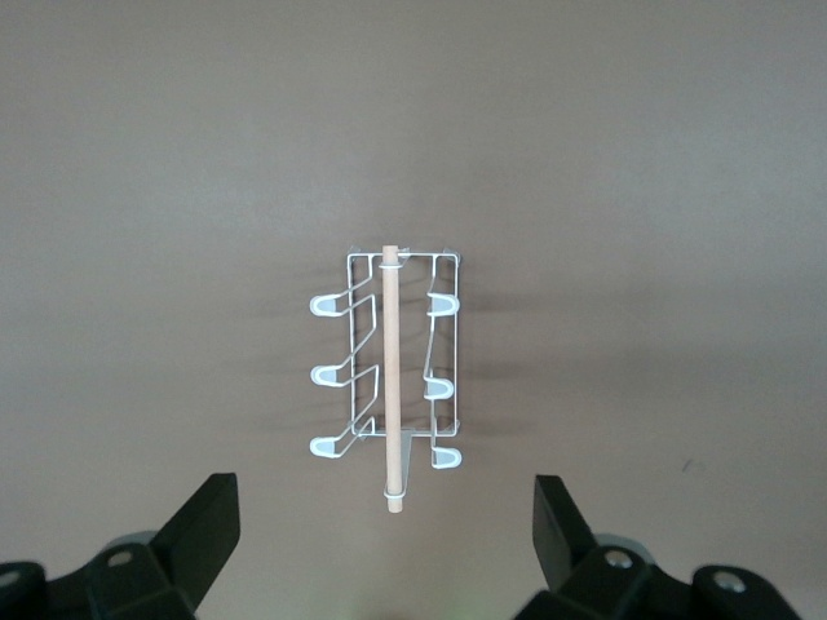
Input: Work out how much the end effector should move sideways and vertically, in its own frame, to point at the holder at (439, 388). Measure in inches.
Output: 1.2in to the right and 1.3in down
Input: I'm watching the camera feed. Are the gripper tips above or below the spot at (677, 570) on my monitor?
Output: above
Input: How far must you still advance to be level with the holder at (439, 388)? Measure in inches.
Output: 11.9in
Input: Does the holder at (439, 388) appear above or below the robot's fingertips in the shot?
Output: above
